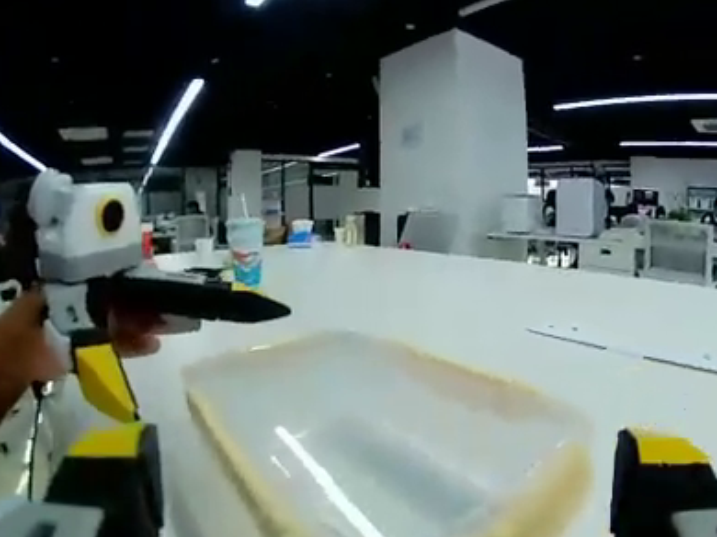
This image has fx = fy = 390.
The spot at <103, 477> — depth?
~0.07 meters.
For the spot at <686, 236> and the spot at <311, 177>, which is farther from the camera?
The spot at <311, 177>.
In terms of depth, which comes first from the camera: the spot at <304, 188> or the spot at <447, 48>?
The spot at <447, 48>.
please estimate depth for the spot at <455, 92>
~2.90 meters.
